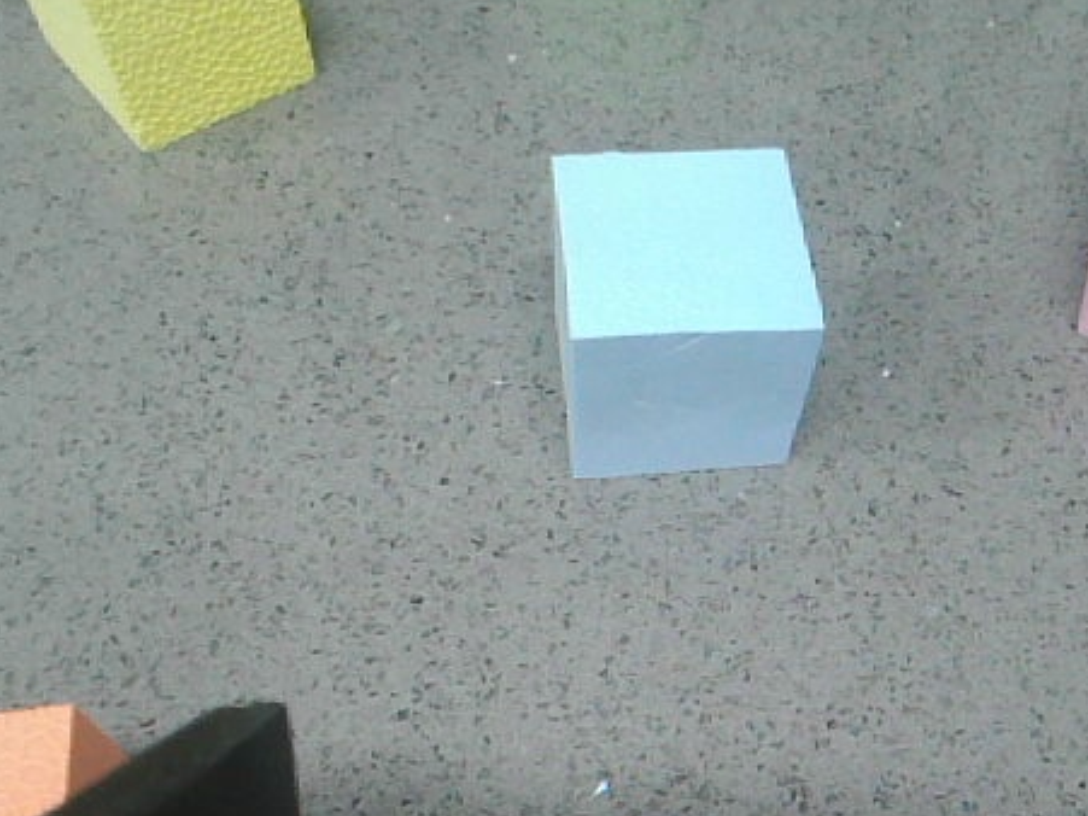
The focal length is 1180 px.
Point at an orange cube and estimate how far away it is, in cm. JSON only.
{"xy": [20, 761], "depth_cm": 20.7}
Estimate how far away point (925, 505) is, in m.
0.33
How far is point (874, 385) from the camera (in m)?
0.35
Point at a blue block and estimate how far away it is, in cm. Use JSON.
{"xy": [688, 302], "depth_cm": 27.7}
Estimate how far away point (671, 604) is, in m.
0.30
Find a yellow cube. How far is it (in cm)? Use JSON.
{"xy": [174, 54], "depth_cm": 34.7}
